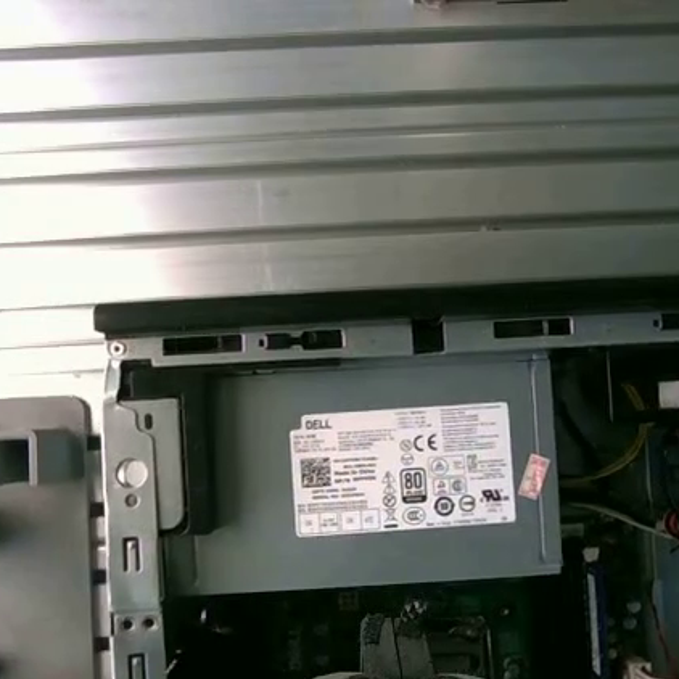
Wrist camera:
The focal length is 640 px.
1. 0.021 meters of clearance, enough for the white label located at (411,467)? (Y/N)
N
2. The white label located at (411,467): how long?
0.076 meters
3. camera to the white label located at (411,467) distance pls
0.224 meters
